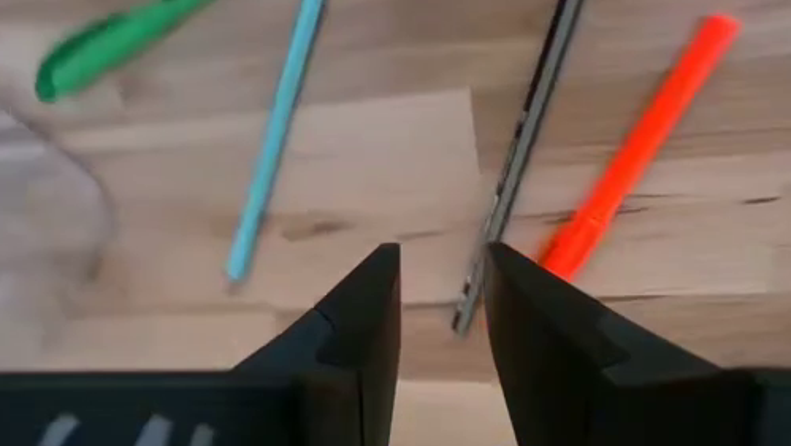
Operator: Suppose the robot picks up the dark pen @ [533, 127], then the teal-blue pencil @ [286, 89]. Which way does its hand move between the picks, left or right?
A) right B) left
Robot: B)
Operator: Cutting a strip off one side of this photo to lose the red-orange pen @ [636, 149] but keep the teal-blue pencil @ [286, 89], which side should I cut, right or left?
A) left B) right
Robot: B)
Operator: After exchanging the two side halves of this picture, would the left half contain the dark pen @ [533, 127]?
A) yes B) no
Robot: A)
